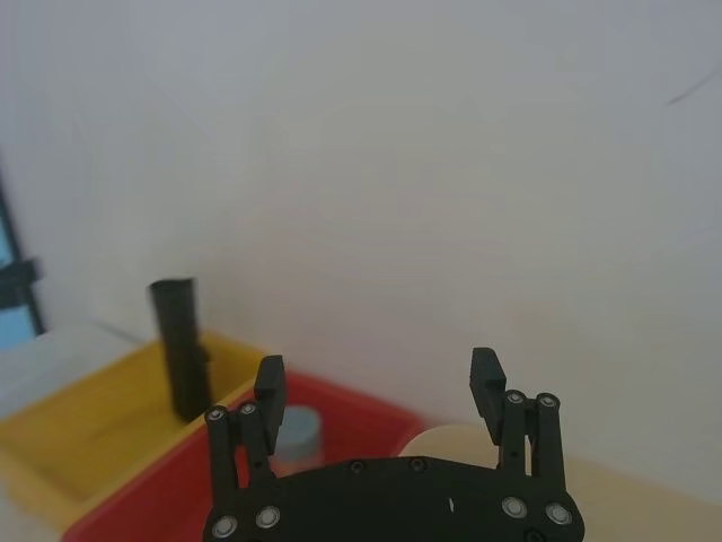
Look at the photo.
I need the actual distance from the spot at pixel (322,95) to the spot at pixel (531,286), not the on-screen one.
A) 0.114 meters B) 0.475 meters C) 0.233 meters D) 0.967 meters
C
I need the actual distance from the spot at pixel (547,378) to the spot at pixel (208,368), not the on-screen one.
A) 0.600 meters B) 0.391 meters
B
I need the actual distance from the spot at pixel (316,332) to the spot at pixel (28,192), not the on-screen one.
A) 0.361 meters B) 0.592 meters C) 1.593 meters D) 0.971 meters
B
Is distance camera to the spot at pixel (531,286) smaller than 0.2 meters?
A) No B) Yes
A
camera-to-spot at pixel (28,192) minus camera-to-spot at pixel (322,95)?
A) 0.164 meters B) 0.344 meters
B
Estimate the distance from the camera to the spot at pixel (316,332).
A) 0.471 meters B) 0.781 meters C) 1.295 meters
A
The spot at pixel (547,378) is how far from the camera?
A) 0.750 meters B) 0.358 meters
B
